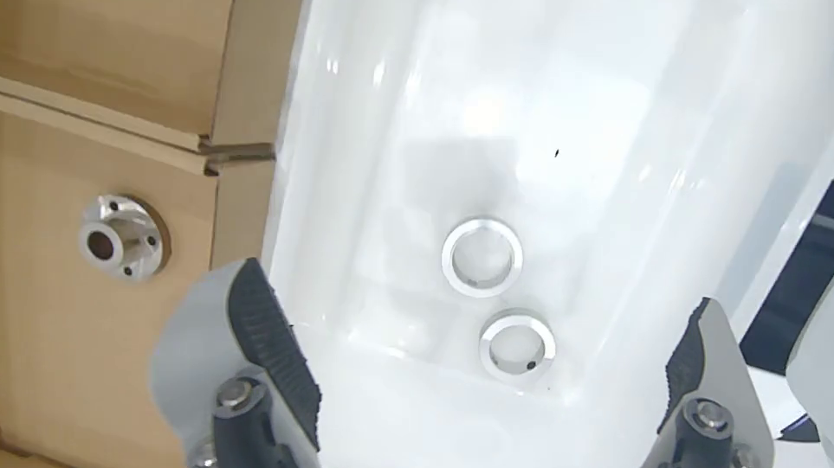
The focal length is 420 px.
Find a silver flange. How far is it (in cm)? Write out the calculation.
Position in the image: (120, 239)
Edge pixels: (112, 274), (137, 200)
Size in pixels = sqrt((137 - 112)^2 + (274 - 200)^2) = 78 px
Physical size: about 4.8 cm
Distance from the camera = focal length * physical size / size in pixels = 420 * 4.8 / 78 = 25.8 cm
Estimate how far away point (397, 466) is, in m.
0.31
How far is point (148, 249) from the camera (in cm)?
25.2
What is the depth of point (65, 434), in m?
0.31
